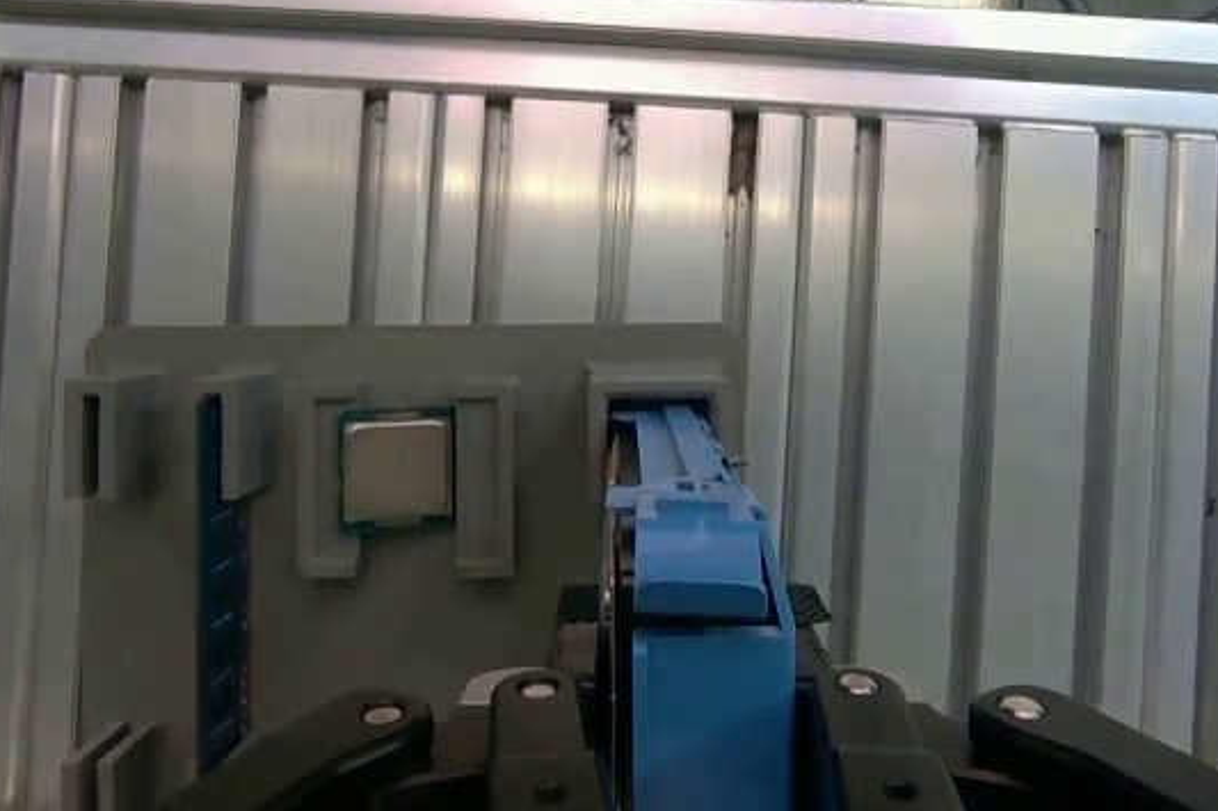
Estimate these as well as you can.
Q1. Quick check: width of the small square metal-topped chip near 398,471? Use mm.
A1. 32 mm

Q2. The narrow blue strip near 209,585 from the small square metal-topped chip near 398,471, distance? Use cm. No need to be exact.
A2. 6 cm

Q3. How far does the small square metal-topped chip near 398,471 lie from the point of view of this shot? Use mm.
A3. 272 mm

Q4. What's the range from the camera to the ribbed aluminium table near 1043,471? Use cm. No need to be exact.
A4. 29 cm

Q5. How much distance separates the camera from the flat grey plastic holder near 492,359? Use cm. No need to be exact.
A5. 28 cm

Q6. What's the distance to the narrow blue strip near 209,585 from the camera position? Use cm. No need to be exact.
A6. 26 cm

